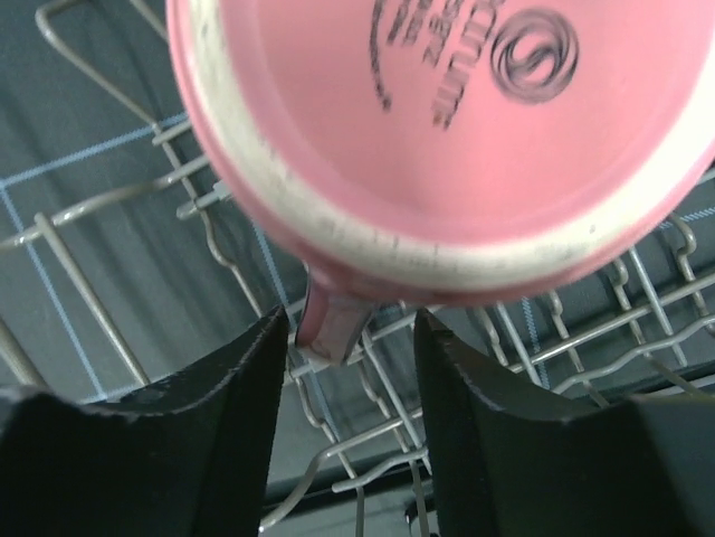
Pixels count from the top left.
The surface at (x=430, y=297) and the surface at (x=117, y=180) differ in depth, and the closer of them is the surface at (x=430, y=297).
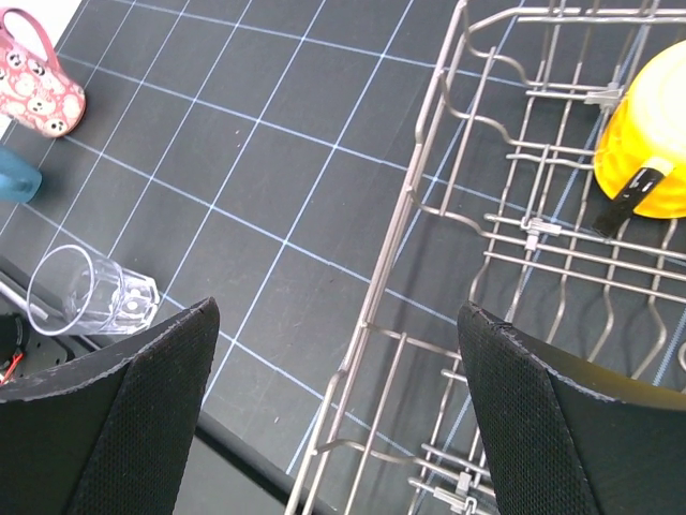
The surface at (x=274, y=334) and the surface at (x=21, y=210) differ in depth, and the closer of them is the surface at (x=274, y=334).
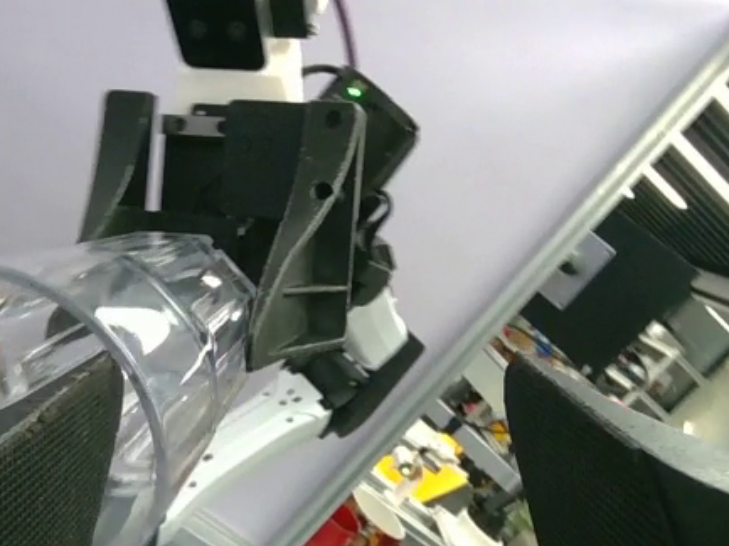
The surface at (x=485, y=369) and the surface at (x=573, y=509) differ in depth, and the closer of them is the surface at (x=573, y=509).
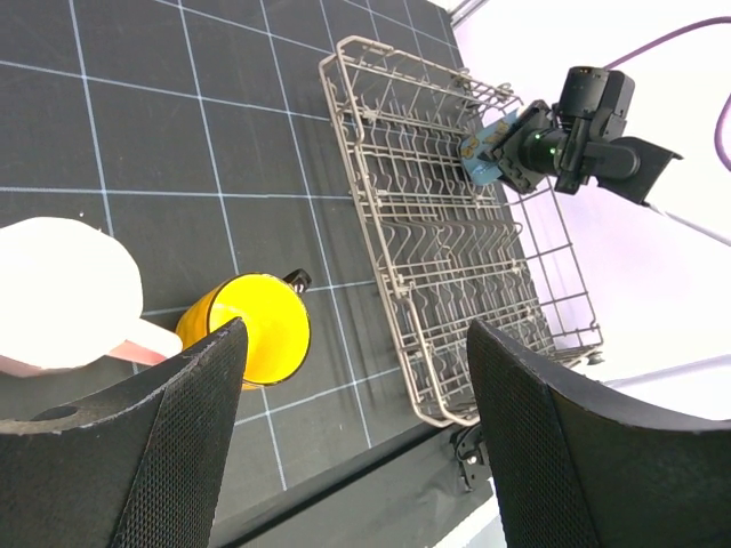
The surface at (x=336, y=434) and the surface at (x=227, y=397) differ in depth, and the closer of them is the surface at (x=227, y=397).
